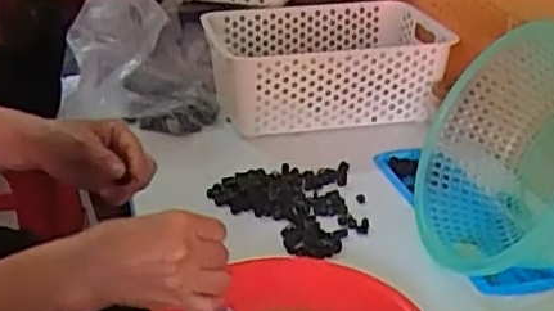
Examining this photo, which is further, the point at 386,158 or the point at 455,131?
the point at 386,158

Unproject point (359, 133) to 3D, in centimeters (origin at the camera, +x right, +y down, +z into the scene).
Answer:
(10.1, -2.8, 99.1)

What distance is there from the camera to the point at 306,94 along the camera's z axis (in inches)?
36.84

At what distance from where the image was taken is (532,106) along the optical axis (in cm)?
80.6

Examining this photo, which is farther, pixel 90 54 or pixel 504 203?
pixel 90 54

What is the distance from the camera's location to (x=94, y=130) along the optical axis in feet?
2.398

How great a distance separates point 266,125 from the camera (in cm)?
95.3

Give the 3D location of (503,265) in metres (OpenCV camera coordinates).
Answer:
(0.193, 0.094, 0.690)

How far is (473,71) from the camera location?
0.796 metres

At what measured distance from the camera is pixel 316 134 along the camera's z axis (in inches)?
38.45

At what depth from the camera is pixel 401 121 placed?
100.1 centimetres

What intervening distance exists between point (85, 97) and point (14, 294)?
19.24 inches

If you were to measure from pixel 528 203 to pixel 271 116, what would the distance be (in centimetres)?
30.7

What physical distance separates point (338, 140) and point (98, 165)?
36.8 centimetres

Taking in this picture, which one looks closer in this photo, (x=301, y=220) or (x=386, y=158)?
(x=301, y=220)

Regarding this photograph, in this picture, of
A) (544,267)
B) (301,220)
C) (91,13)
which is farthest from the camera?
(91,13)

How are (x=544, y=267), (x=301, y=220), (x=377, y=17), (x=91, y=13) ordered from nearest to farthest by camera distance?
(x=544, y=267)
(x=301, y=220)
(x=91, y=13)
(x=377, y=17)

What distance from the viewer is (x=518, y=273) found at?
2.331 feet

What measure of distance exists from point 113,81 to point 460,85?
15.75 inches

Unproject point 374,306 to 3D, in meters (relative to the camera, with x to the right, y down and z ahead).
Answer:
(0.080, 0.125, 0.657)

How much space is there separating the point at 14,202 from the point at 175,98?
0.745m

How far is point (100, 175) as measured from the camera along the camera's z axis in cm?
72.5

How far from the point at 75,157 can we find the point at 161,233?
0.686 ft
